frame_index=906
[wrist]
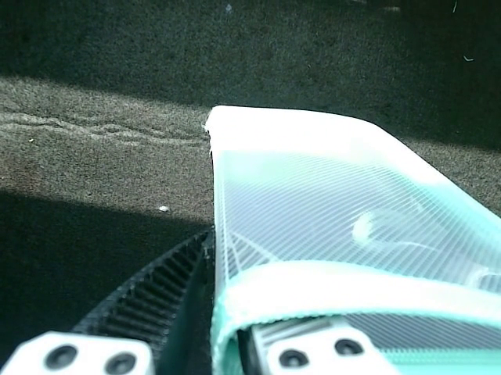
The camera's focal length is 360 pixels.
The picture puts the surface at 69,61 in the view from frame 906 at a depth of 236 mm.
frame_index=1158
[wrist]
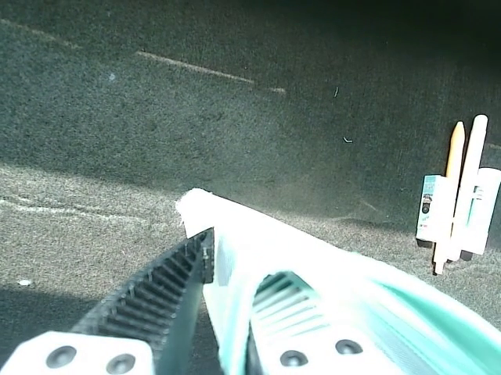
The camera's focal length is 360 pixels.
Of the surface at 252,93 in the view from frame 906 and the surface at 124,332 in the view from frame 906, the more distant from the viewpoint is the surface at 252,93 in the view from frame 906.
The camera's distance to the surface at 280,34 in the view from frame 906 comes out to 247 mm.
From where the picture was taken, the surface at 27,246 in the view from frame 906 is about 254 mm away.
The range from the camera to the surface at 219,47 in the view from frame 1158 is 218 mm.
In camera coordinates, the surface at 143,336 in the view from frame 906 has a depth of 82 mm.
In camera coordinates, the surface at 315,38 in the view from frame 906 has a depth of 249 mm.
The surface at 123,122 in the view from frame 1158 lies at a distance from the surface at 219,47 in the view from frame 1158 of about 74 mm.
